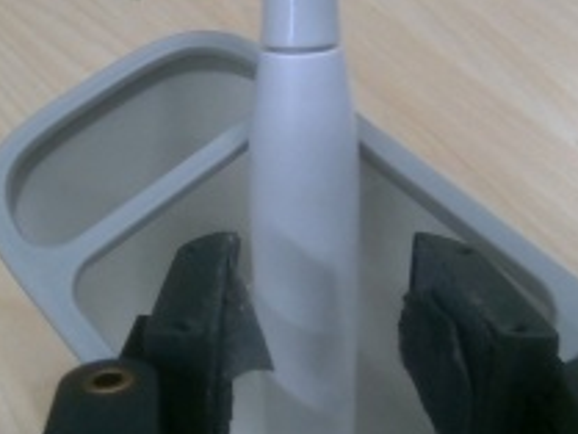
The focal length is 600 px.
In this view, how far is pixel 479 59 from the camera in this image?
0.301 metres

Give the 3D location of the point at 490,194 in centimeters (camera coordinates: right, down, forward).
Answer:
(8.6, -0.9, 26.1)

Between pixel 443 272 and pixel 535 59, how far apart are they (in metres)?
0.250

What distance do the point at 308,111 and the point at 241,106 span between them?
68mm

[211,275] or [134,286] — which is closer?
[211,275]

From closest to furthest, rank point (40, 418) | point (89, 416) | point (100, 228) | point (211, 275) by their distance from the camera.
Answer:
point (89, 416)
point (211, 275)
point (100, 228)
point (40, 418)

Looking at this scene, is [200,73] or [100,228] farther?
[200,73]

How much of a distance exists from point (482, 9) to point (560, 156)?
0.315 ft

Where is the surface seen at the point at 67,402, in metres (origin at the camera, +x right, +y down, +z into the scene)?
(-0.024, 0.020, 0.062)

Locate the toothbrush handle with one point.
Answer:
[305, 158]

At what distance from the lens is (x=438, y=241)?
0.095 metres

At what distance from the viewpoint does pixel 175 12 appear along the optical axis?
318 mm

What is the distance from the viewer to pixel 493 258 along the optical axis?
0.122m

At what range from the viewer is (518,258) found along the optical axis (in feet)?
0.387

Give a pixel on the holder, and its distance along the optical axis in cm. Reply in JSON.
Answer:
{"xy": [29, 241], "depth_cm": 12.0}

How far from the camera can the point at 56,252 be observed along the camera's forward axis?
0.387ft

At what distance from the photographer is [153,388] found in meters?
0.065

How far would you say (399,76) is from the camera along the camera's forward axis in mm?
296

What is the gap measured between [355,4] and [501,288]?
0.268m
